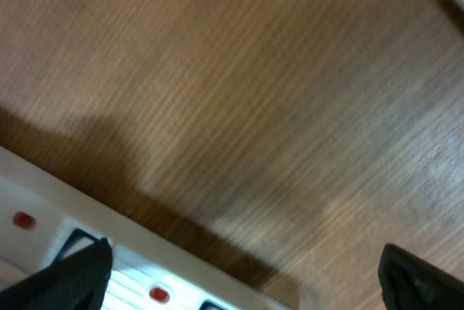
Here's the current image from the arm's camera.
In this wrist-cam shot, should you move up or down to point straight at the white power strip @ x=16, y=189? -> Up.
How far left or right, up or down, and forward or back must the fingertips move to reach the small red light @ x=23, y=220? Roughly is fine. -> Left: 81mm, then up: 7mm, then forward: 9mm.
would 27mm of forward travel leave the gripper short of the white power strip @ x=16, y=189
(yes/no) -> No.
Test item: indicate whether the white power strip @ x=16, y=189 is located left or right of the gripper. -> Left.
